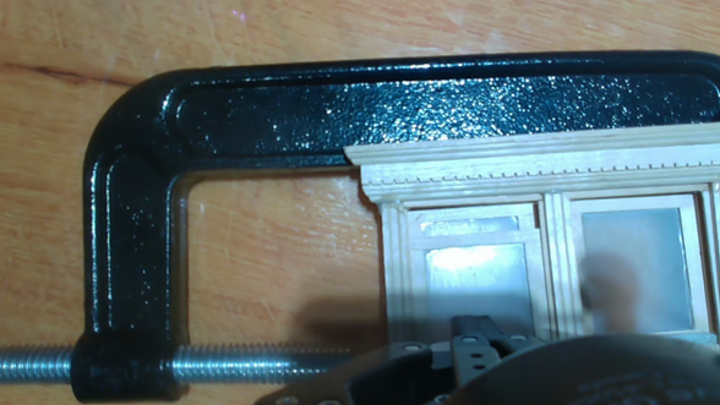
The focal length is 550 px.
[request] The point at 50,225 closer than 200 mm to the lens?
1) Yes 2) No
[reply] 2
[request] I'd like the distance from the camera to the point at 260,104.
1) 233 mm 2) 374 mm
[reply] 1
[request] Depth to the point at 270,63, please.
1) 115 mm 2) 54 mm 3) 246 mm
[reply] 3
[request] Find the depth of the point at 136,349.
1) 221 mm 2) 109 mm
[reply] 1
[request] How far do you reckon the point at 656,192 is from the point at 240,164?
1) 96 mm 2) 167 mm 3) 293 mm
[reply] 2
